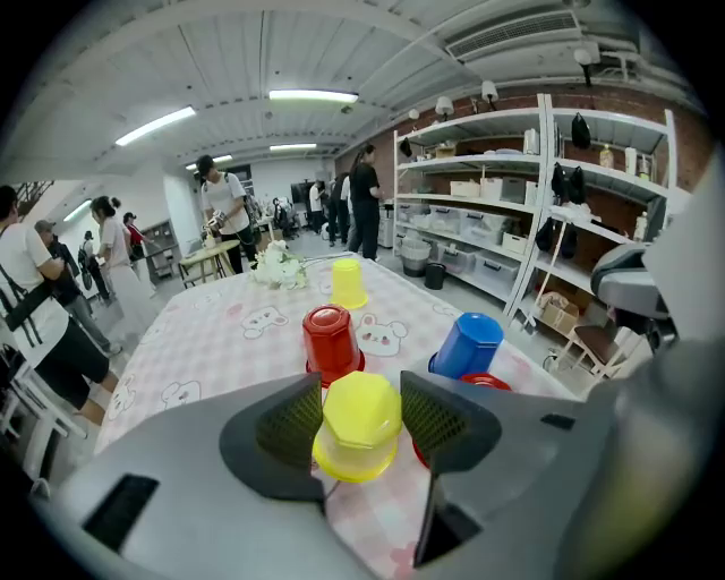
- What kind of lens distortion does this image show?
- Wide fisheye distortion
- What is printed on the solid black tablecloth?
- The tablecloth isn't solid black; it is pink and white checked with cartoon animal faces.
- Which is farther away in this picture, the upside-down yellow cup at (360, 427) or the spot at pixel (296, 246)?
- the spot at pixel (296, 246)
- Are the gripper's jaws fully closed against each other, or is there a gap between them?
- There is a gap between them
